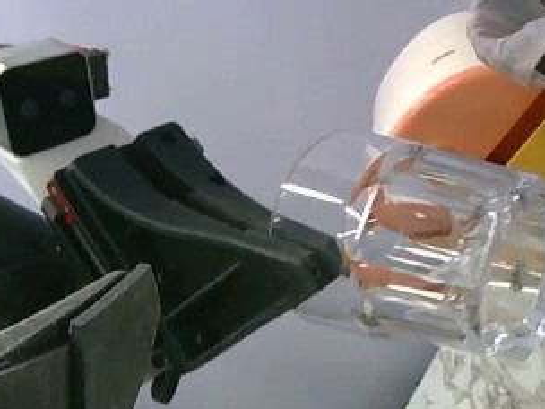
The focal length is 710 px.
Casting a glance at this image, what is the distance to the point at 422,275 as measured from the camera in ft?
0.762

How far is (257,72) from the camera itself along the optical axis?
845 mm

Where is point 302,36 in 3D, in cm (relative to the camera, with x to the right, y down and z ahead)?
(3.6, -20.1, 84.3)

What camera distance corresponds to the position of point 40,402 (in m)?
0.105

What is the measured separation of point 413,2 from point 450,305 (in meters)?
0.691

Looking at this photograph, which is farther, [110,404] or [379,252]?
[379,252]

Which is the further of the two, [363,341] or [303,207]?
[363,341]

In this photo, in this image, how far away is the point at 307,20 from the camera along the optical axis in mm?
840

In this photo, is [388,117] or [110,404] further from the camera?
[388,117]

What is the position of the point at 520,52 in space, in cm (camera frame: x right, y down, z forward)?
(13.7, -8.4, 37.4)

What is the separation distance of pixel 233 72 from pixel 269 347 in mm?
346

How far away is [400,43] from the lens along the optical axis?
0.857 meters

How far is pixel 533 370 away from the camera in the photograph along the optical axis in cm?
67.2

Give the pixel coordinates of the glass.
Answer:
(436, 243)

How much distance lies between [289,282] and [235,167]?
2.014 ft

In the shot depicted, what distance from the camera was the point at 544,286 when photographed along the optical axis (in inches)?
8.95

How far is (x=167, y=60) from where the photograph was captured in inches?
32.74

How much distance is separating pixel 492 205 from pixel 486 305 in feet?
0.113
